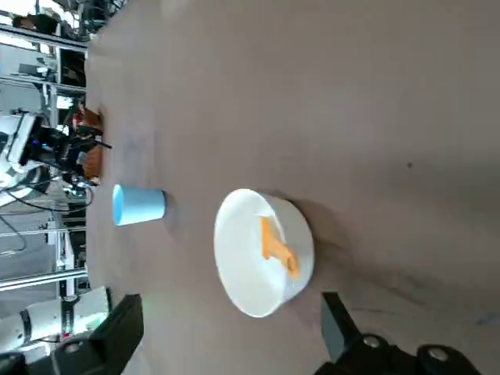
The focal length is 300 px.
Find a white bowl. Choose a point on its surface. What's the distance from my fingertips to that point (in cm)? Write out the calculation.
Where the fingertips would meet: at (234, 294), depth ≈ 15.6 cm
White bowl: at (258, 284), depth ≈ 30.9 cm
Forward = object depth - fingertip depth = 30.9 - 15.6 = 15.3 cm
Right of the fingertips ≈ 1.6 cm
Down from the fingertips ≈ 4.4 cm
Total distance = √(forward² + right² + down²) = √(15.3² + 1.6² + 4.4²) = 16.0 cm
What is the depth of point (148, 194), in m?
0.569
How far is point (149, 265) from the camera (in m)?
0.687
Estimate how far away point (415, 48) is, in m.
0.199
